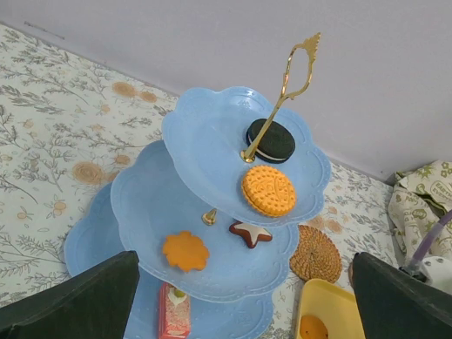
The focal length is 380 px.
If the pink rectangular pastry were removed, would the number of items to the right of the gripper, from the camera's view, go down?
Answer:
No.
Which object has less sideways clearance from the picture's right border, the round orange biscuit @ (x=269, y=192) or the pink rectangular pastry?
Answer:
The round orange biscuit.
Looking from the camera, on which side of the round orange biscuit @ (x=269, y=192) would you find the orange flower-shaped biscuit @ (x=184, y=250), right or left?
Answer:
Left.
